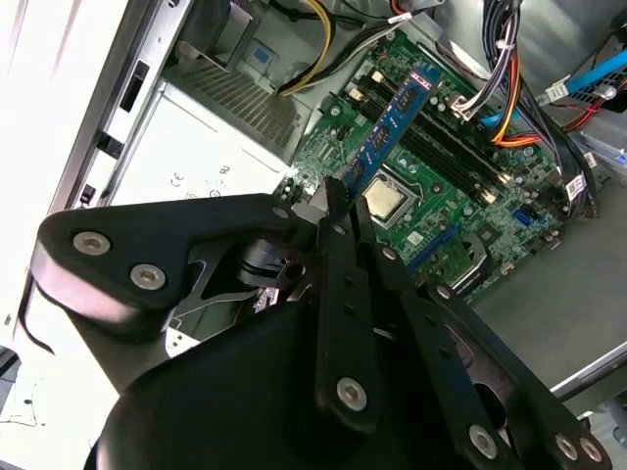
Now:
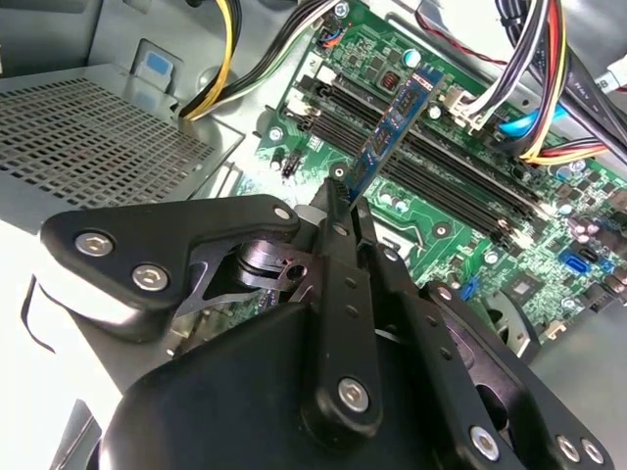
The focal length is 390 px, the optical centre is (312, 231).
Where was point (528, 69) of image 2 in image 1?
[499, 86]
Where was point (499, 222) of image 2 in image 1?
[475, 185]
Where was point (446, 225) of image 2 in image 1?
[440, 185]
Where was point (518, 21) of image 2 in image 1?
[495, 58]
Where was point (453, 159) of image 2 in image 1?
[450, 138]
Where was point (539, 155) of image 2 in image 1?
[502, 139]
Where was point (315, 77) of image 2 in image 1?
[369, 76]
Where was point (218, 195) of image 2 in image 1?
[287, 150]
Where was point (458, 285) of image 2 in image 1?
[444, 227]
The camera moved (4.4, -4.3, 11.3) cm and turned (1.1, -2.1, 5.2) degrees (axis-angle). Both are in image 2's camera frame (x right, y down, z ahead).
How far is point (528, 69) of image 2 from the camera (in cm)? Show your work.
Same point in image 1: (499, 86)
Lens distortion: small
With the camera's turn undone = (499, 86) rotated by (-1.1, 2.1, -5.2) degrees = (502, 75)
Disparity in x = 502 - 528 = -26 px
Pixels from centre = 502 - 312 = 190 px
Depth = (focal length * move right - pixels from centre * move ahead) / disparity = (390 * 4.4 - 190 * 11.3) / (-26) = (1716 - 2147) / (-26) = -431 / (-26) = 16.6 cm
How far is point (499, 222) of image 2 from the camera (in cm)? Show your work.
Same point in image 1: (475, 185)
Lens distortion: small
With the camera's turn undone = (475, 185) rotated by (-1.1, 2.1, -5.2) degrees = (487, 176)
Disparity in y = 176 - 222 = -46 px
Pixels from centre = 176 - 231 = -55 px
Depth = (focal length * move down - pixels from centre * move ahead) / disparity = (390 * (-4.3) - (-55) * 11.3) / (-46) = (-1677 - (-621.5)) / (-46) = -1055.5 / (-46) = 22.9 cm
